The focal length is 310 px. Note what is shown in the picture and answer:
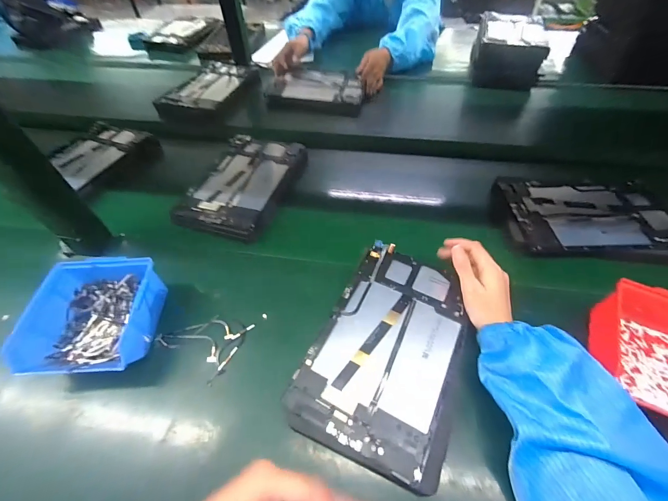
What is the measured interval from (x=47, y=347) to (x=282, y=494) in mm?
357

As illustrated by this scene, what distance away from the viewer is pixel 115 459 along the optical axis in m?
0.316

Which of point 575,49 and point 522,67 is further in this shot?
point 575,49

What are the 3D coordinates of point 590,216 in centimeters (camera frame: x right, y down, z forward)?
(39.2, -5.2, 47.7)

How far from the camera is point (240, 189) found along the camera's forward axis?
0.550 metres

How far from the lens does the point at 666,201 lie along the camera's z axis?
84.2cm

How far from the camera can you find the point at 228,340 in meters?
0.393

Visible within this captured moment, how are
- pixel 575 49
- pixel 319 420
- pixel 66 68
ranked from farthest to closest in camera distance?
1. pixel 66 68
2. pixel 575 49
3. pixel 319 420

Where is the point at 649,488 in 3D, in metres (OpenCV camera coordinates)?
(0.264, 0.199, 0.261)

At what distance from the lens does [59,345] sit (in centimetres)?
37.8

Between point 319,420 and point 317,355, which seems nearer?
point 319,420

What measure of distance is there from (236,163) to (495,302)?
491mm

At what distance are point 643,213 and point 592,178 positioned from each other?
43.0 cm

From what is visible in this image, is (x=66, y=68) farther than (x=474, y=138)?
Yes

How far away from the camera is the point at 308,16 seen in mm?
876

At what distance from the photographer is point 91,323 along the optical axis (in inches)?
15.29

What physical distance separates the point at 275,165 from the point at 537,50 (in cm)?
65.4

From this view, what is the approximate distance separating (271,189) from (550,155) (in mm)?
792

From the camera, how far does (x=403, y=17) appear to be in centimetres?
90.4

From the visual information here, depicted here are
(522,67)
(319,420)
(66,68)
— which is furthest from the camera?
(66,68)

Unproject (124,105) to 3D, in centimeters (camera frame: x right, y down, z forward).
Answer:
(-100.8, -69.6, 149.6)

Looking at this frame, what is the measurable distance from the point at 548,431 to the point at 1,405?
57.5 cm

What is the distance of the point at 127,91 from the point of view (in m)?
1.440
